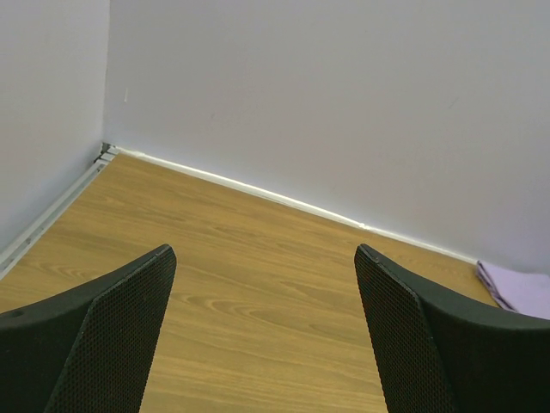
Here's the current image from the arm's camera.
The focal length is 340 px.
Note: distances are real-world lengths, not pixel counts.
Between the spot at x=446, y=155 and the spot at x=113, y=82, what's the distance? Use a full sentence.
distance from the spot at x=446, y=155 to the spot at x=113, y=82 is roughly 70.0 cm
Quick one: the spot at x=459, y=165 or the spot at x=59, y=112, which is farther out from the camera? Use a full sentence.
For the spot at x=59, y=112 versus the spot at x=459, y=165, the deeper object is the spot at x=459, y=165.
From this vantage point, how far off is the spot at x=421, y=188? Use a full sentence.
The image puts the spot at x=421, y=188 at a depth of 76.7 cm.
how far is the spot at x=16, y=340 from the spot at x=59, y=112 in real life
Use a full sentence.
Measured point to point, the spot at x=59, y=112 and the spot at x=16, y=340 are 57.6 cm apart.
